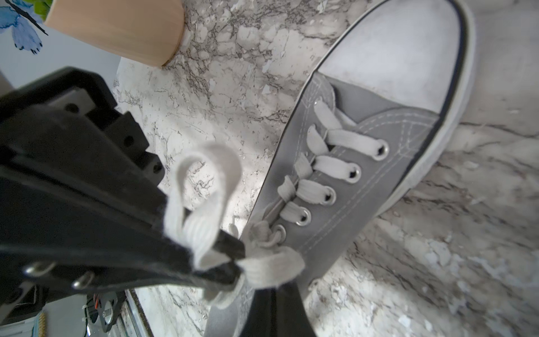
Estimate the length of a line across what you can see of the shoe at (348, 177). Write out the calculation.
Actual size ≈ 8.0 cm
Opposite edges: (280, 139), (394, 203)
Size in pixels = sqrt((394 - 280)^2 + (203 - 139)^2) = 131 px
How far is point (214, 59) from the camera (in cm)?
23.9
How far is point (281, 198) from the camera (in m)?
0.104
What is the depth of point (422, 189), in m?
0.114
